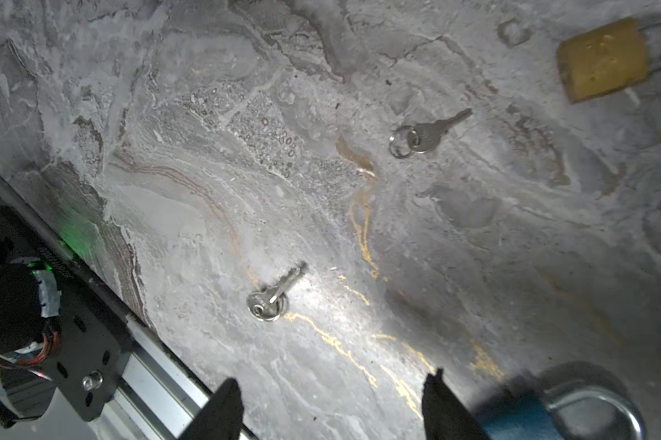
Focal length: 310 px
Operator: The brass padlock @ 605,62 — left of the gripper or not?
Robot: No.
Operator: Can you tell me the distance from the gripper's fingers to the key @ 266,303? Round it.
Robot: Roughly 9 cm.
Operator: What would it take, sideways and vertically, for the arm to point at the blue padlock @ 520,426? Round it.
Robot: 8 cm right, 4 cm down.
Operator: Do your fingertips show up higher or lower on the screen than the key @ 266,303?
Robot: Lower.
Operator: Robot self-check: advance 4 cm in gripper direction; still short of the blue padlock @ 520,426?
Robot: No.
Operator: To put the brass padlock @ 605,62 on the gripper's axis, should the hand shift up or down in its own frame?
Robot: Up.
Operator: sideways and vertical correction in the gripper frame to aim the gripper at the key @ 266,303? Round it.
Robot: 4 cm left, 3 cm down.
